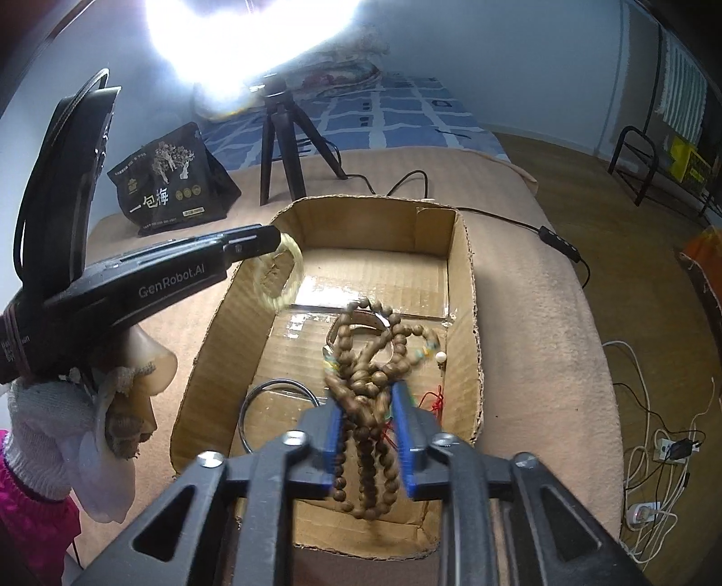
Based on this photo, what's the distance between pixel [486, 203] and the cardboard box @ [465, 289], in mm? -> 210
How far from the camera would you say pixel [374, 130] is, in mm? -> 525
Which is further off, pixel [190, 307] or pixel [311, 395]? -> pixel [190, 307]
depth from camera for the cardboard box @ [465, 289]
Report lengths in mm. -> 192
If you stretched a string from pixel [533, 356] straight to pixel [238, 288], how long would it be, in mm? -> 256
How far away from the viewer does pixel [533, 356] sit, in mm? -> 209
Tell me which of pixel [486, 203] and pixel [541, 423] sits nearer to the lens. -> pixel [541, 423]
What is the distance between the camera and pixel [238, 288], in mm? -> 208
